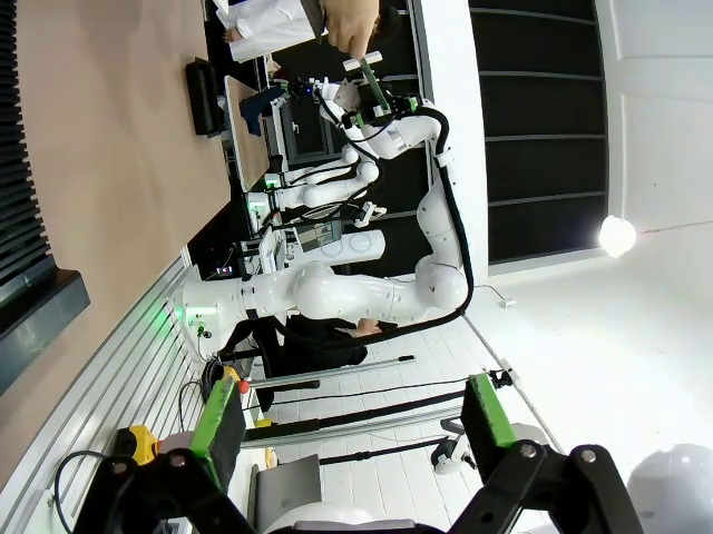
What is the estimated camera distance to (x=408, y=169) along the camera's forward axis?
5.10 metres

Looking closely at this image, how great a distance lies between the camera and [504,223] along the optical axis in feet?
17.89

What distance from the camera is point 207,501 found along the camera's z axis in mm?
88

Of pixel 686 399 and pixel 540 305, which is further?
pixel 540 305

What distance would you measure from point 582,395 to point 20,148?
3983 mm

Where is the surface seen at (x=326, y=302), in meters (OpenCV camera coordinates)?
(-0.067, 0.067, 0.935)

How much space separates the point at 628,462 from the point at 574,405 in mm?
799

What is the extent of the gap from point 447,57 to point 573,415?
405.6 cm

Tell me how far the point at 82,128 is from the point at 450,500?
302.9 cm

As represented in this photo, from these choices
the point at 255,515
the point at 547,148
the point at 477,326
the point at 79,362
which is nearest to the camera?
the point at 79,362

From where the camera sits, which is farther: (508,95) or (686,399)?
(508,95)

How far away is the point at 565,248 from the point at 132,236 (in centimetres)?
637.1

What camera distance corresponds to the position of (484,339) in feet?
13.93

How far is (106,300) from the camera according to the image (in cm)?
37.7

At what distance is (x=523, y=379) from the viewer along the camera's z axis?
3.58 meters

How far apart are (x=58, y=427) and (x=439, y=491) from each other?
9.374 ft

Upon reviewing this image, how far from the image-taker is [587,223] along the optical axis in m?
5.61

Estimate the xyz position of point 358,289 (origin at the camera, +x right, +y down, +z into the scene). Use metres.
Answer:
(0.006, 0.040, 0.968)

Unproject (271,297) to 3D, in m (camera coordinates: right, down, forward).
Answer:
(-0.210, 0.061, 0.991)

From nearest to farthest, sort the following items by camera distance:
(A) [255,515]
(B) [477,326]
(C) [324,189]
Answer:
1. (A) [255,515]
2. (C) [324,189]
3. (B) [477,326]

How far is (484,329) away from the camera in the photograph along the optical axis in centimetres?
447.0

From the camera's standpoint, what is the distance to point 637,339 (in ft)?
11.98

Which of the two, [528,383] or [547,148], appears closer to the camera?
[528,383]
